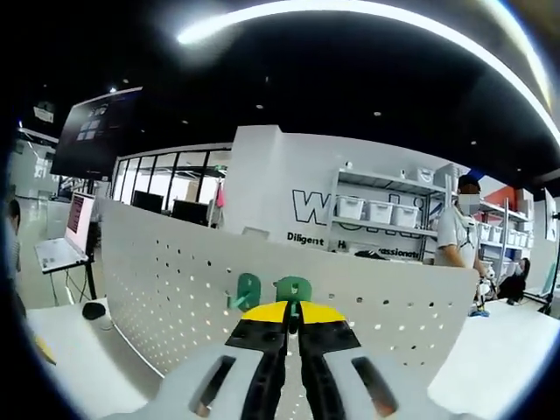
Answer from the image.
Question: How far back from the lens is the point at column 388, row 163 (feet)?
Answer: 8.0 ft

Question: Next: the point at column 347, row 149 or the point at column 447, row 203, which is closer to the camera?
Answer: the point at column 447, row 203

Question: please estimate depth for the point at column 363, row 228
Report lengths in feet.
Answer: 7.8 ft

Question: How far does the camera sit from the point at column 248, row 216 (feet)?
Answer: 8.6 ft

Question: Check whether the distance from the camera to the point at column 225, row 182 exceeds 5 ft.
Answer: yep

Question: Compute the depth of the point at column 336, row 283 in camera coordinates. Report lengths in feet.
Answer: 0.5 ft

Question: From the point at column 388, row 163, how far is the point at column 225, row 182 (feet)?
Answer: 8.3 ft

